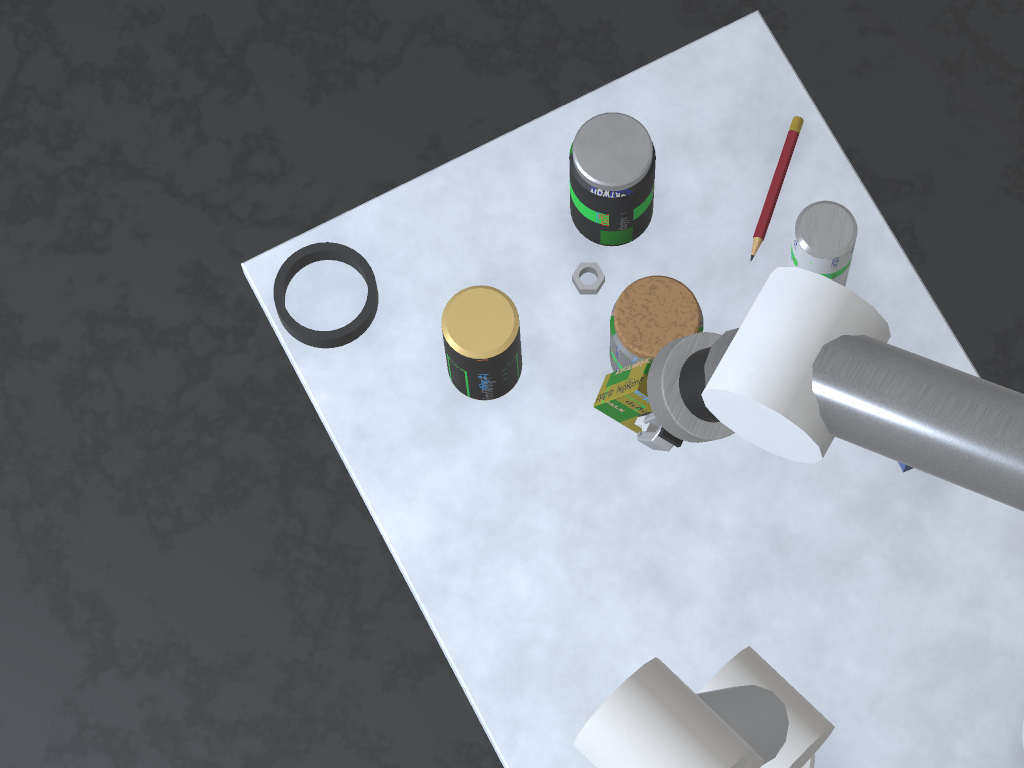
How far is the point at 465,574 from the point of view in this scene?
101.69 inches

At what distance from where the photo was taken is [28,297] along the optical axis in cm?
364.5

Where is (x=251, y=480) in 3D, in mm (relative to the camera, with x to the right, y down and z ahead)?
(-311, 115, 3565)

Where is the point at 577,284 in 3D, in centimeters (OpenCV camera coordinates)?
(5.8, -8.8, 265.0)

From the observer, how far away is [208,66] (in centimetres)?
373.6

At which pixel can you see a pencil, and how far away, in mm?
(776, 183), 2679 mm

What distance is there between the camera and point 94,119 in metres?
3.72

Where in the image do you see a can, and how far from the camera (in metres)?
[482,342], 2.520 metres

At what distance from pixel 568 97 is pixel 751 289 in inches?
43.13

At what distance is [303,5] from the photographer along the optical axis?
12.333ft

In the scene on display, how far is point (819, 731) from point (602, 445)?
39.0 cm

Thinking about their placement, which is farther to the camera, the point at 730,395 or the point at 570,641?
the point at 570,641

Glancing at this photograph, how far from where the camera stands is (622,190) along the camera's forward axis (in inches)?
100.61

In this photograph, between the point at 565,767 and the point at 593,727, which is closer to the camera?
the point at 593,727

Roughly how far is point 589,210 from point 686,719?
696mm

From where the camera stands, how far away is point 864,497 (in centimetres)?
259.5

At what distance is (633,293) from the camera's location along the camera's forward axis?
254.4cm

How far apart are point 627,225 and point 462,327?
19.8 centimetres

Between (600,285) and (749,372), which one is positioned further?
(600,285)
